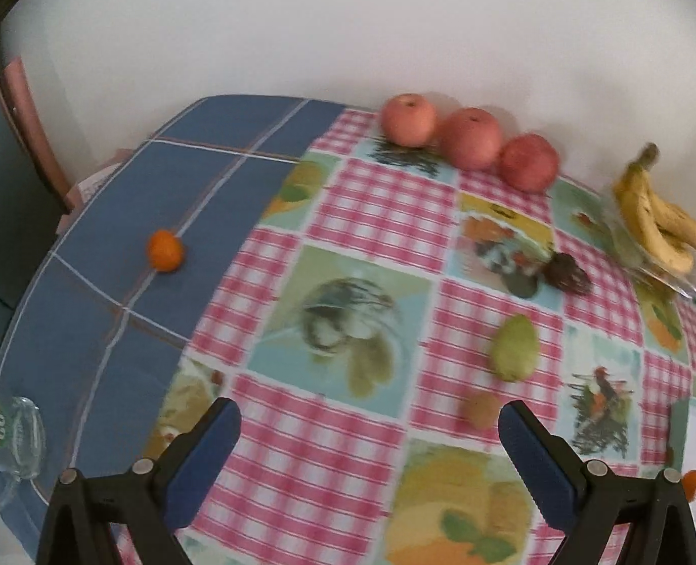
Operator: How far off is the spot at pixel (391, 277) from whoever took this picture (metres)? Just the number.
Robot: 0.25
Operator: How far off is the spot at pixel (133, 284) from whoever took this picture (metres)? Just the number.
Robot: 0.24
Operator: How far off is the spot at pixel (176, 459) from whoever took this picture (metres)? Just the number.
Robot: 0.06
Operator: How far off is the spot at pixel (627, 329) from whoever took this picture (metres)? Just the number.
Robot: 0.22
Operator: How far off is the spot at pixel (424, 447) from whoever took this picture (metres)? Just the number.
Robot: 0.18
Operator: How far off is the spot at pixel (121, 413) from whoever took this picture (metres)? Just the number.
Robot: 0.18
